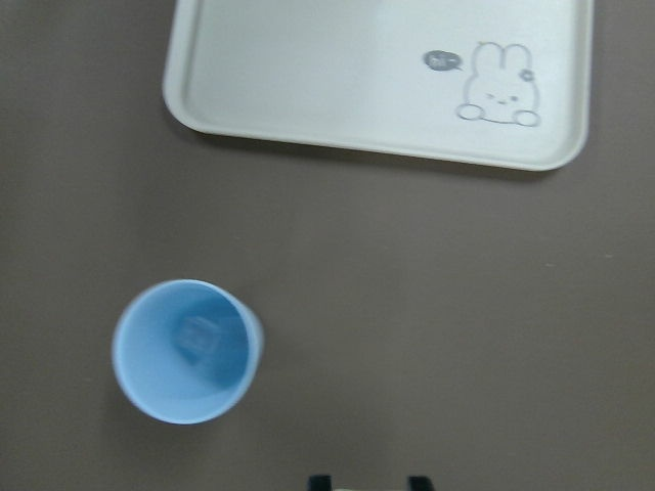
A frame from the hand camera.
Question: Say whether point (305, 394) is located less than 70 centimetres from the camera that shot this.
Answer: Yes

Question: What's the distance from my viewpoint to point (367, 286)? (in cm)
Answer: 33.7 centimetres

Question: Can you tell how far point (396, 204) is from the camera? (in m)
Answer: 0.344 metres

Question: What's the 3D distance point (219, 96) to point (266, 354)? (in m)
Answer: 0.195 metres

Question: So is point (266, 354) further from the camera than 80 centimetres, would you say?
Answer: No

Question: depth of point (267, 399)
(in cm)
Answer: 32.8 centimetres

